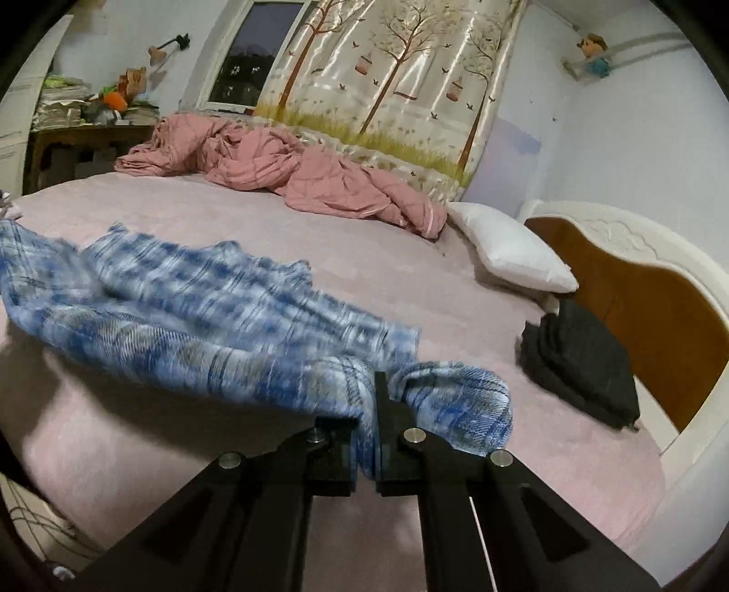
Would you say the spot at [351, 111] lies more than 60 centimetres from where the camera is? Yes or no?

yes

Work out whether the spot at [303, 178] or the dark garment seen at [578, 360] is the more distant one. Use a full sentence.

Between the spot at [303, 178] and the dark garment seen at [578, 360], the greater distance from the camera belongs to the spot at [303, 178].

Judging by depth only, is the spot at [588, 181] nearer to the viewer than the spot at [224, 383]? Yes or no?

no

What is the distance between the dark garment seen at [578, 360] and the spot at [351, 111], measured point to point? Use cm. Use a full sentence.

The dark garment seen at [578, 360] and the spot at [351, 111] sit about 143.2 centimetres from each other.

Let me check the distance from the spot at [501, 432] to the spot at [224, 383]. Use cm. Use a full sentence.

The spot at [501, 432] and the spot at [224, 383] sit about 12.9 centimetres from each other.

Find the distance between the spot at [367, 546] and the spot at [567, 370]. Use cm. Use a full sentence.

The estimated distance from the spot at [567, 370] to the spot at [367, 546] is 42.5 centimetres.

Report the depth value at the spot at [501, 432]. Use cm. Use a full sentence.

The camera is separated from the spot at [501, 432] by 11.9 centimetres.

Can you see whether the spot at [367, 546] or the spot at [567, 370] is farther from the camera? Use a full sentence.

Between the spot at [367, 546] and the spot at [567, 370], the more distant from the lens is the spot at [567, 370].

